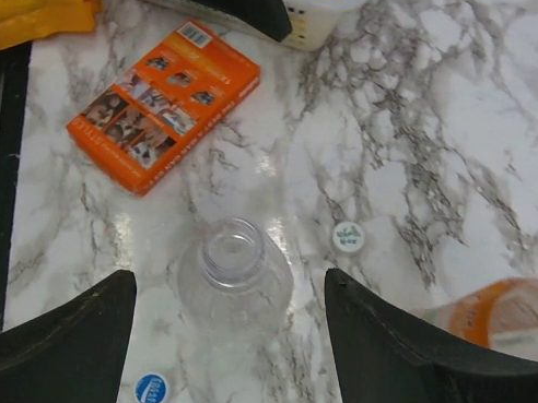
**Does a band rising from the image's bottom edge touch the blue bottle cap at (151, 388) before it touches the orange packet at (139, 128)?**
Yes.

**From the wrist camera's view, on which side of the gripper, left or right, could another object sit without sharing the orange packet at (139, 128)'s side?**
Right.

**Ranking the objects by how close they appear to the image's bottom edge, closest first, does the orange packet at (139, 128) rank above the blue bottle cap at (151, 388)?**
No.

**If you read the photo like a line of English text, does the orange packet at (139, 128) come after or before the middle?**
Before.

